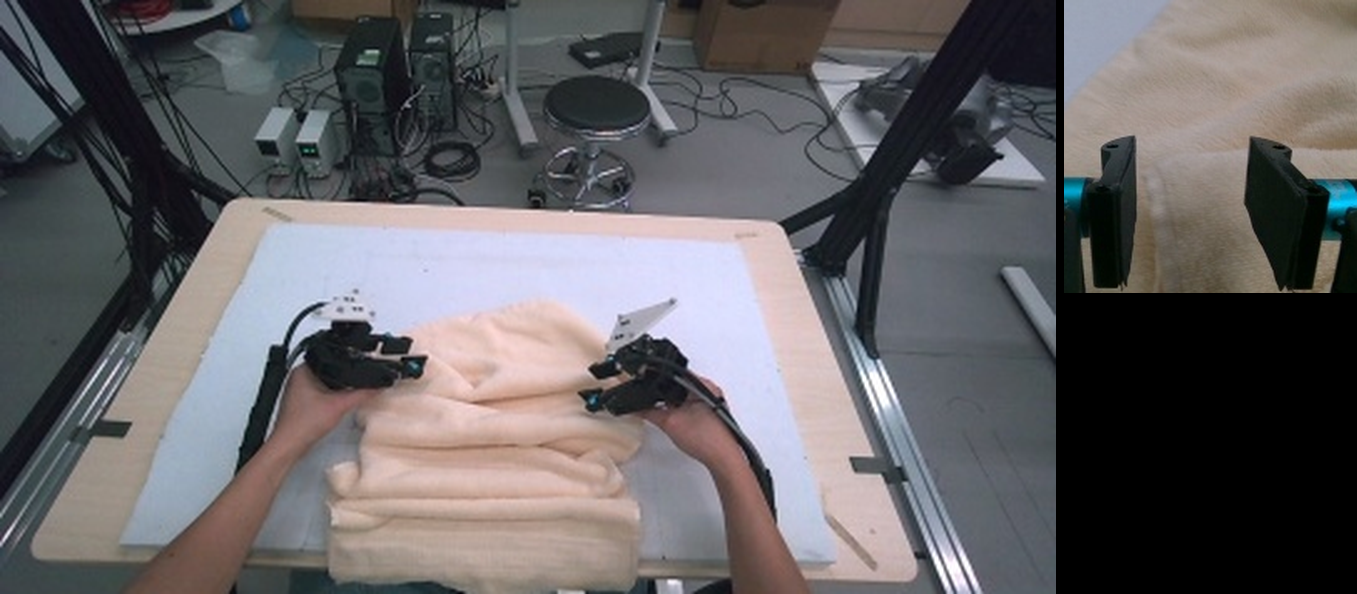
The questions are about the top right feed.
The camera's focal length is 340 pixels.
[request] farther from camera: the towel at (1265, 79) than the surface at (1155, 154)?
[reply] Yep.
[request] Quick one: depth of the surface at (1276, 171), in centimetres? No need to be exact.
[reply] 9 centimetres.
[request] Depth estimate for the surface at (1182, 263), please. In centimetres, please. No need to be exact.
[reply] 14 centimetres.
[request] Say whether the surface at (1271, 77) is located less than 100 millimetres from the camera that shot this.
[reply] Nope.
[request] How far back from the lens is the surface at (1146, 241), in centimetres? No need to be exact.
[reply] 14 centimetres.
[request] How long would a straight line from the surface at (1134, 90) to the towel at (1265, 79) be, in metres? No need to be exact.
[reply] 0.09 metres.
